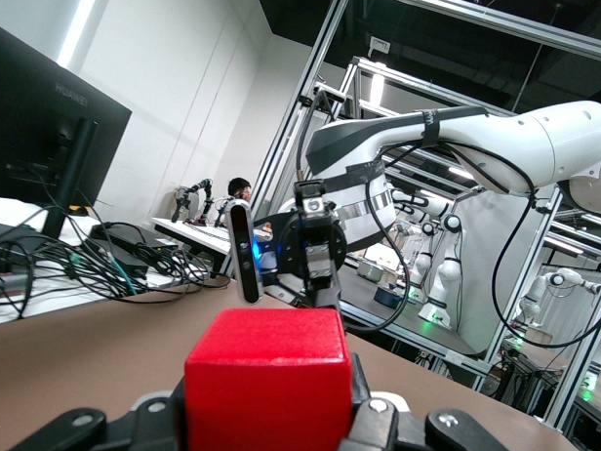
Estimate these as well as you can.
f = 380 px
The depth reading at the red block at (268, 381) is 0.11 m.
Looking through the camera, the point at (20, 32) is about 2.24 m away.
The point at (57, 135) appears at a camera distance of 0.90 m.
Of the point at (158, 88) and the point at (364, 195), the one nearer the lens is the point at (364, 195).
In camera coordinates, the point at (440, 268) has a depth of 2.36 m.
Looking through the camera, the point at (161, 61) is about 3.41 m away.
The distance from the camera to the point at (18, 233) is 0.78 m.
